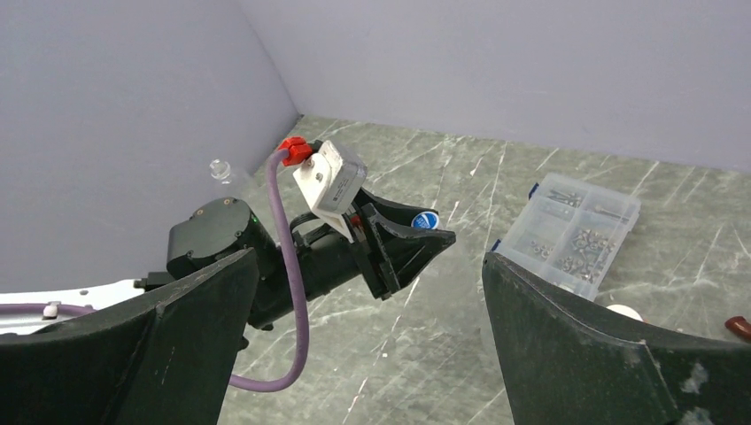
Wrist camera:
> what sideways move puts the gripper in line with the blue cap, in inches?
For the blue cap: 1.9 inches to the right.
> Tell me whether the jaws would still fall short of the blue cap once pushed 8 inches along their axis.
no
